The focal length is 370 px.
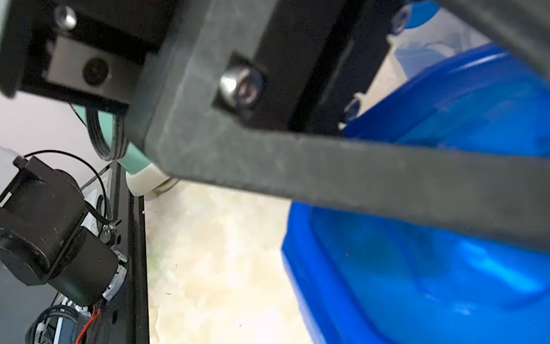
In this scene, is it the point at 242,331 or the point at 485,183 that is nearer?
the point at 485,183

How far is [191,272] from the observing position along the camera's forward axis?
33.7 cm

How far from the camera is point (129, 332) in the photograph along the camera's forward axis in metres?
0.310

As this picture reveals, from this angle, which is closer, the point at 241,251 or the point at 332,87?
the point at 332,87

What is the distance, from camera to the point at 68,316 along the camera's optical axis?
1.187 ft

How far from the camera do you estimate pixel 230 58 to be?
6.4 centimetres

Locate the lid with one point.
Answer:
[479,257]

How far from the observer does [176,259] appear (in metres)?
0.360

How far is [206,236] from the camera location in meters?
0.360

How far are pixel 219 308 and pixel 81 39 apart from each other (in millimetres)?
261

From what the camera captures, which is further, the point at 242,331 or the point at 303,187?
the point at 242,331

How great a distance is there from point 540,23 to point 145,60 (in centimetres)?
6.3

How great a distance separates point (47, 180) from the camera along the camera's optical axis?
298mm

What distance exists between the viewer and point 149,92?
0.070m

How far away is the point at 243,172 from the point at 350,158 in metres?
0.017

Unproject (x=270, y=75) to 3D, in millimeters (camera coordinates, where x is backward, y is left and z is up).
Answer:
(-67, 2, 16)

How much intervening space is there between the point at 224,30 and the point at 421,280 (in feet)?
0.175

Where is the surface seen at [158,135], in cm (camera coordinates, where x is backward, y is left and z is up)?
(-6.7, 2.2, 0.7)
